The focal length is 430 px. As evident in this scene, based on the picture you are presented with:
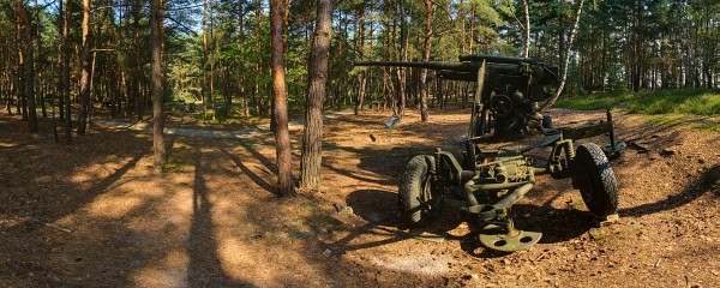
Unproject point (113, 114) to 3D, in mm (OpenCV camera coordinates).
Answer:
(-18153, -2164, 31484)

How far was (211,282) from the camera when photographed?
567cm

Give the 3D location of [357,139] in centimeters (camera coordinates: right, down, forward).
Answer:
(-13, -18, 1834)

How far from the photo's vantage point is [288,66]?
31094 millimetres

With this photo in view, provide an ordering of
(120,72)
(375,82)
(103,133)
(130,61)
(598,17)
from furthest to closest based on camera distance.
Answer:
1. (375,82)
2. (598,17)
3. (120,72)
4. (130,61)
5. (103,133)

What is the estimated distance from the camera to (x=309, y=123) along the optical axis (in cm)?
902

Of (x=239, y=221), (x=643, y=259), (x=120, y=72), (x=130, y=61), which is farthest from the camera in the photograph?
(x=120, y=72)

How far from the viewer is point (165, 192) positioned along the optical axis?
30.3ft

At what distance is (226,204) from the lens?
8523 millimetres

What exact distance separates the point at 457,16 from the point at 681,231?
21638 millimetres

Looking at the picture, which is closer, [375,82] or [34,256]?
[34,256]

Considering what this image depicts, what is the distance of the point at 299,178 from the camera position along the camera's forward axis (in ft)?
31.0

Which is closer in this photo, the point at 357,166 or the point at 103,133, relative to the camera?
the point at 357,166

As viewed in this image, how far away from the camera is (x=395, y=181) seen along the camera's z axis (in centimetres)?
1045

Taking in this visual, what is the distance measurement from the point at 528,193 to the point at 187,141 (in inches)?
584

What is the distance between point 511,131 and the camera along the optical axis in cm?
810

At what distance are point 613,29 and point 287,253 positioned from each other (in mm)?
46117

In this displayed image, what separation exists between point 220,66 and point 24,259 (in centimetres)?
3660

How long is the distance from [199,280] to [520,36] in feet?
166

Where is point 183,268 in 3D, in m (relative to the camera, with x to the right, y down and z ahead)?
(-2.51, 1.76, 6.06)

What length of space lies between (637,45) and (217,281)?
47.8 meters

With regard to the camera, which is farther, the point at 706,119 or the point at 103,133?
the point at 103,133

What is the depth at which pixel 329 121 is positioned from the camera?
29.0 metres
